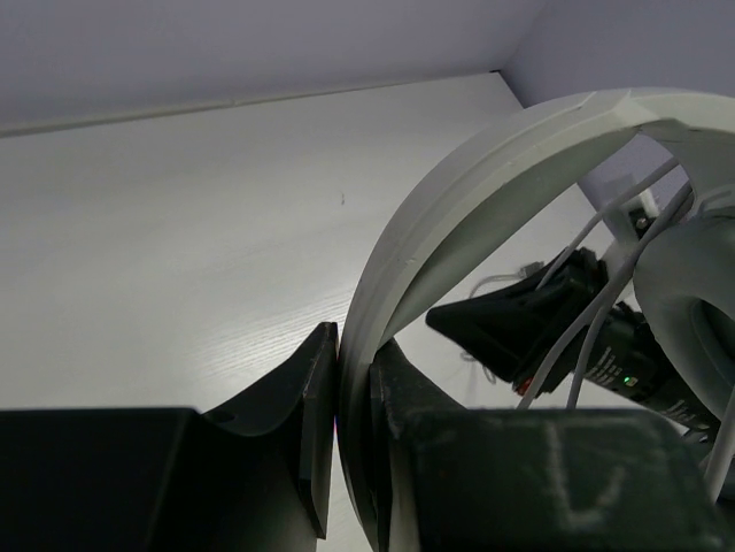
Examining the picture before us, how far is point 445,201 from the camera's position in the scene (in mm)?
99

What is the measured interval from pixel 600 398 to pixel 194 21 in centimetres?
71.6

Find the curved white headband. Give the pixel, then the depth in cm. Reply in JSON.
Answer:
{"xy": [459, 219], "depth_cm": 9.8}

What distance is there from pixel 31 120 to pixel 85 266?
0.688 ft

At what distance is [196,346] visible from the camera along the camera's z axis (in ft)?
1.589

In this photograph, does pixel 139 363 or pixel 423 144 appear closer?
pixel 139 363

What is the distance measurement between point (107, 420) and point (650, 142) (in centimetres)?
84.4

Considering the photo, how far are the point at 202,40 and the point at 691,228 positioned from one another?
57.9cm

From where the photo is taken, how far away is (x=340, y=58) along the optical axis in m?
0.675

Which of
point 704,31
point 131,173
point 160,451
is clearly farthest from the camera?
point 704,31

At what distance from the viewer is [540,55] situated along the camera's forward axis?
81.8 cm

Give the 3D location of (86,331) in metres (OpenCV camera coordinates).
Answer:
(-0.291, 0.050, 0.456)

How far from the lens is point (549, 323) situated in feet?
1.001

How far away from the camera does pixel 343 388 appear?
4.38 inches

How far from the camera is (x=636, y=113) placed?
9.8 centimetres

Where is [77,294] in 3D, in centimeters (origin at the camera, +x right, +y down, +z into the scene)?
(-30.8, 1.3, 46.8)

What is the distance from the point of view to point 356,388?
0.108m

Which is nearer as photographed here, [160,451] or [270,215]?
[160,451]

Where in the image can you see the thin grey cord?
(597,301)
